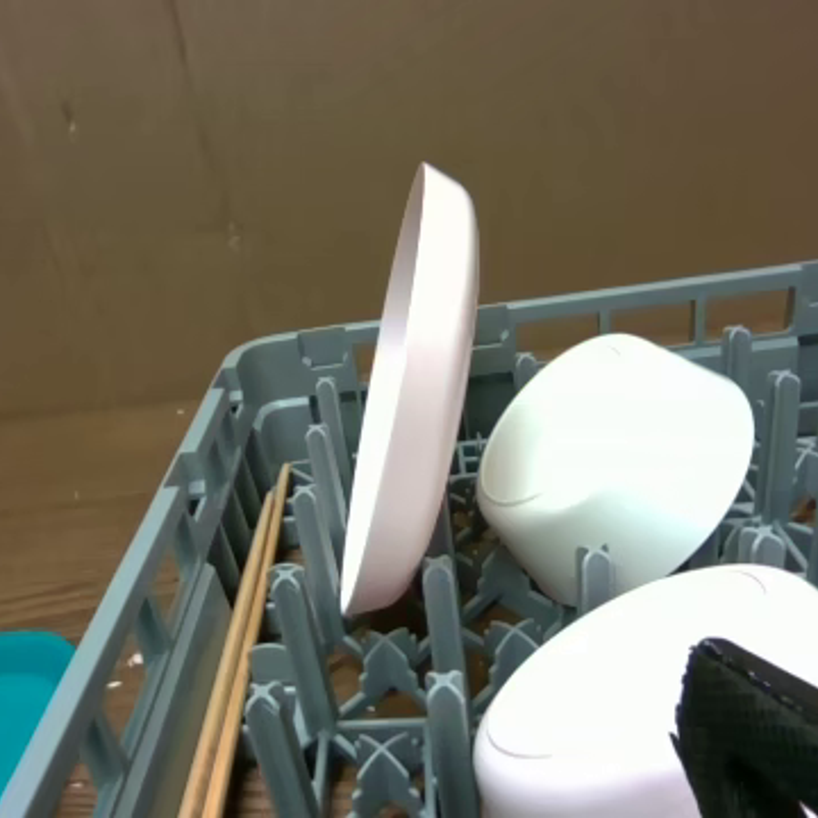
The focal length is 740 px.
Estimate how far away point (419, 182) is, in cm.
27.3
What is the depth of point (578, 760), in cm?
16.1
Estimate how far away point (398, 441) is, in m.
0.221
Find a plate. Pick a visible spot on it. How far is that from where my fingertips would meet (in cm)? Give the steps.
Where the fingertips would meet: at (325, 677), depth ≈ 9.5 cm
Plate: at (416, 389), depth ≈ 21.9 cm
Forward = object depth - fingertip depth = 21.9 - 9.5 = 12.4 cm
Right of the fingertips ≈ 2.7 cm
Down from the fingertips ≈ -4.0 cm
Total distance = √(forward² + right² + down²) = √(12.4² + 2.7² + (-4.0)²) = 13.3 cm
